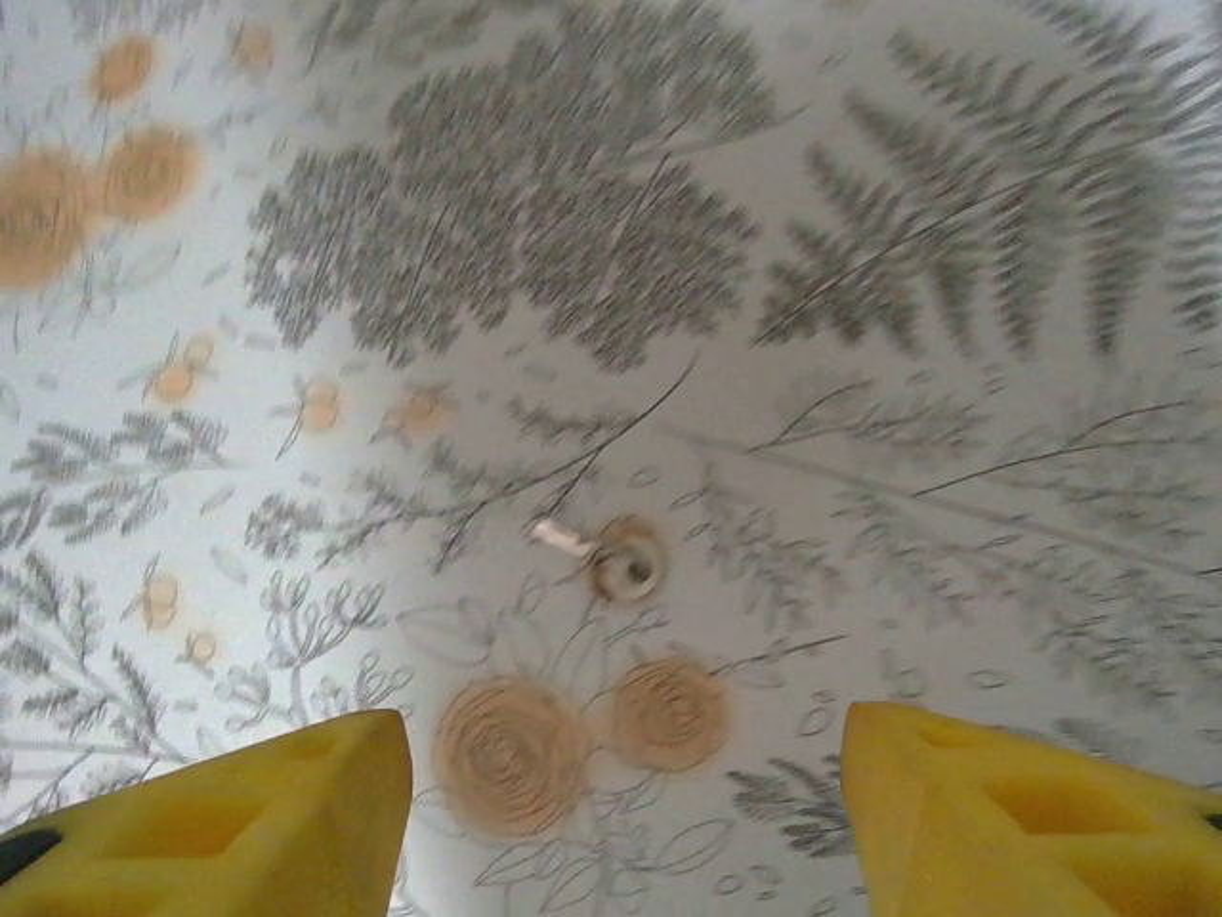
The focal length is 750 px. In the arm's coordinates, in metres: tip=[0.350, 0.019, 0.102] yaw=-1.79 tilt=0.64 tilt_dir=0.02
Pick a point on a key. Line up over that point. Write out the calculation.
Key: pixel (608, 556)
Where the gripper would land: (685, 672)
Gap right in the picture ≈ -0.018 m
Gap up in the picture ≈ 0.028 m
Picture right, in the arm's axes = (cos(yaw), sin(yaw)) = (cos(-1.79), sin(-1.79)) = (-0.217, -0.976)
Picture up, in the arm's axes = (-sin(yaw), cos(yaw)) = (0.976, -0.217)
Move = gap right × picture right + gap up × picture up = -0.018 × (-0.217, -0.976) + 0.028 × (0.976, -0.217) = (0.031, 0.011) m
Goal = tip + move = (0.350, 0.019) + (0.031, 0.011) = (0.381, 0.030) m
Distance to move = √(0.031² + 0.011²) = 0.033 m
Lined up before moving (within 0.02 m)? 0.033 ≥ 0.02, so no
